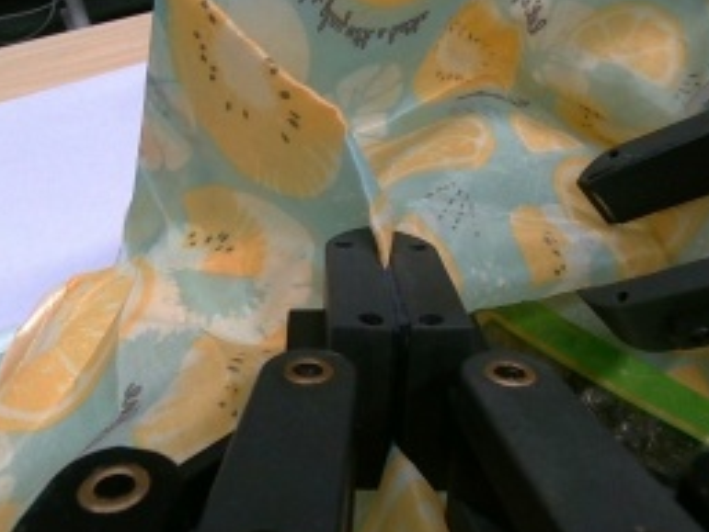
quick q: pixel (313, 183) farther from cam than the fruit-print cloth at (442, 103)? Format: JSON
Answer: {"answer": false}
dist pixel (12, 425) to the fruit-print cloth at (442, 103) in cm? Format: JSON
Answer: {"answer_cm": 14.9}
By what amount is pixel (448, 128) deeper than pixel (249, 213) in cm? Format: JSON
Answer: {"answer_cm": 3.2}
